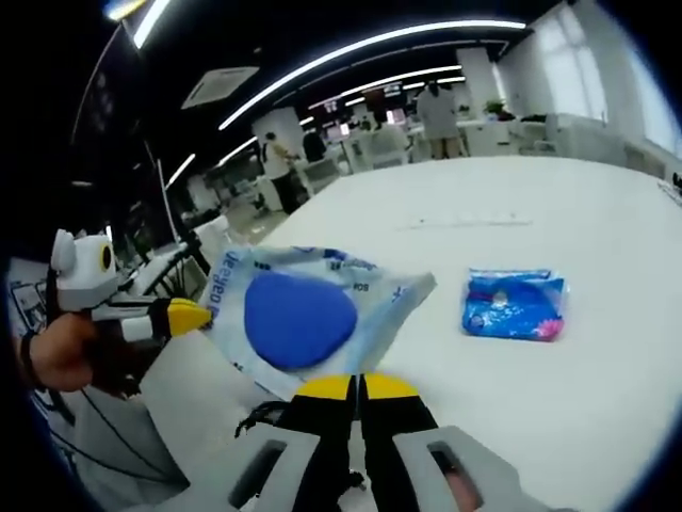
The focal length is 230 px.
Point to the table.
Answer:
[554, 395]

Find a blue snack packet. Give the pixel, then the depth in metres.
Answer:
[513, 303], 0.218 metres

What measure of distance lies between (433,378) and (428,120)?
8.784 feet

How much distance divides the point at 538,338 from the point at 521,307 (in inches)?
1.80

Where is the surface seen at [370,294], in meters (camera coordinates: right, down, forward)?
(0.013, 0.019, 0.157)

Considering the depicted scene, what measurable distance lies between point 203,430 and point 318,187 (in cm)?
263.8

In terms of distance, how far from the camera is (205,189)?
439.8 centimetres

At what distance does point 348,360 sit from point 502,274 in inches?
10.02

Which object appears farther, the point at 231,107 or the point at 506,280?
the point at 231,107

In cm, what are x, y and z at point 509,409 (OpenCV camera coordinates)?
(14.5, 12.9, 13.8)

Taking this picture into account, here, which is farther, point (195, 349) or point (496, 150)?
point (496, 150)

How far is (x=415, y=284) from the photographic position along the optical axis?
14.2 cm

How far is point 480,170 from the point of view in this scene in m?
0.634

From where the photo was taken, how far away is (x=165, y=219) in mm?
435

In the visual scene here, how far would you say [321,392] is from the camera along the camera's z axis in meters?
0.087

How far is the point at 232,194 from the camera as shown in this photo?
4.506m

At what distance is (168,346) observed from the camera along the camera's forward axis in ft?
1.312

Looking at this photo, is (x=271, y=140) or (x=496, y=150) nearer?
(x=496, y=150)

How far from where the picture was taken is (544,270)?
0.235m
